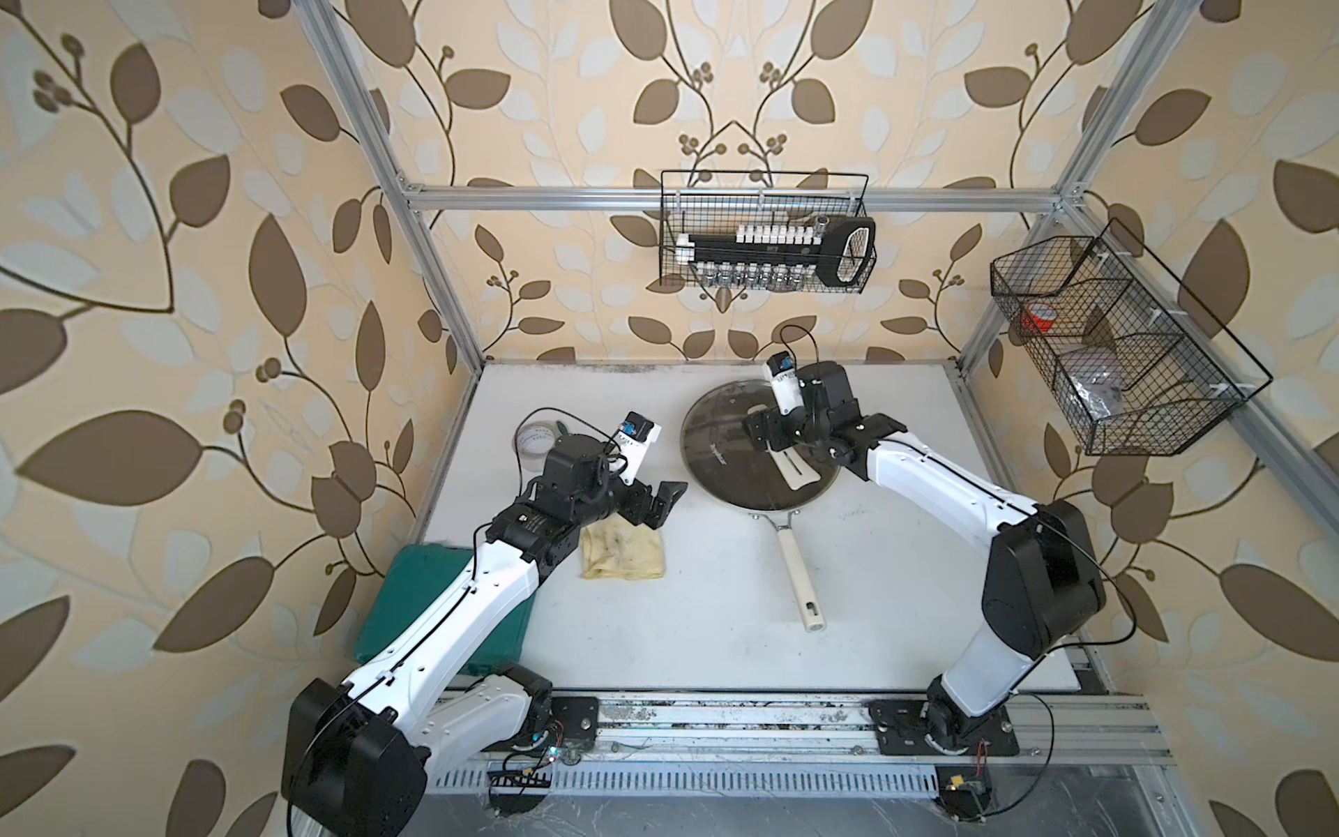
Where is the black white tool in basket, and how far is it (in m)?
(758, 253), 0.847 m
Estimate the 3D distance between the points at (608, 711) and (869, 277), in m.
0.806
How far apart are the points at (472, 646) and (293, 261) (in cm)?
60.0
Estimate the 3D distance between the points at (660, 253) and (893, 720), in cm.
79.4
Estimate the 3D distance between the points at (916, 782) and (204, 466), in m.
0.979
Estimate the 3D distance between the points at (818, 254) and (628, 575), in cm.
63.3
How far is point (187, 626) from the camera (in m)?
0.548
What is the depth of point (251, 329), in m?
0.643
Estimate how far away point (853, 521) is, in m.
0.975
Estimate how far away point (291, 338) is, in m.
0.704
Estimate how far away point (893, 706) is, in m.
0.767
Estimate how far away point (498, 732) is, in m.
0.597
